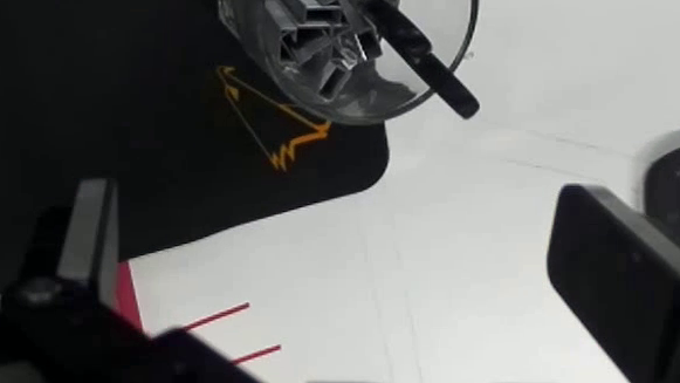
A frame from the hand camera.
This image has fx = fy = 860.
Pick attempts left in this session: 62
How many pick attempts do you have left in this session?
I have 62 pick attempts left in this session.
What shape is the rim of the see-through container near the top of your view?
Its rim is round.
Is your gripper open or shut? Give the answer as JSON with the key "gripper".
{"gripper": "open"}
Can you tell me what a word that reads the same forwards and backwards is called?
A word that reads the same in both directions is called a palindrome.
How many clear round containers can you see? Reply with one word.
One
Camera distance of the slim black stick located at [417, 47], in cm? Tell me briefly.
28.7cm or so.
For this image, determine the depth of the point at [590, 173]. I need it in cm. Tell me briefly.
Looks like 50.1cm.
